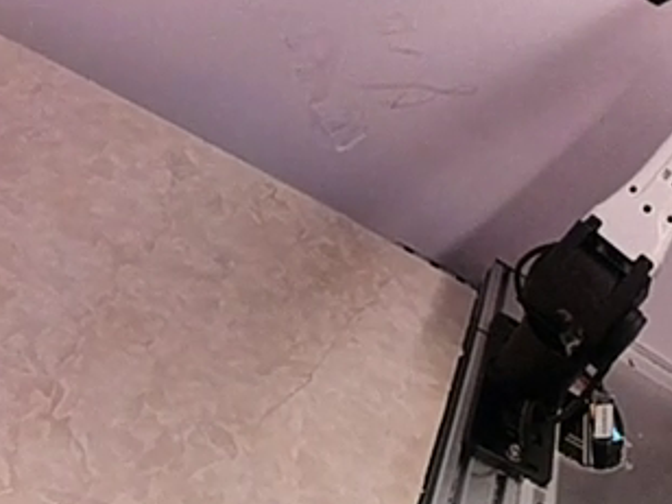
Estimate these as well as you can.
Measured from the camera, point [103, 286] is 19.7 in away.
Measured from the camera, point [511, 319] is 27.1 in away.
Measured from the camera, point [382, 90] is 29.7 in away.
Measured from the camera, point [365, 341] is 22.7 in away.
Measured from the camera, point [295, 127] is 31.2 in away.
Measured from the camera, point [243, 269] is 23.1 in away.
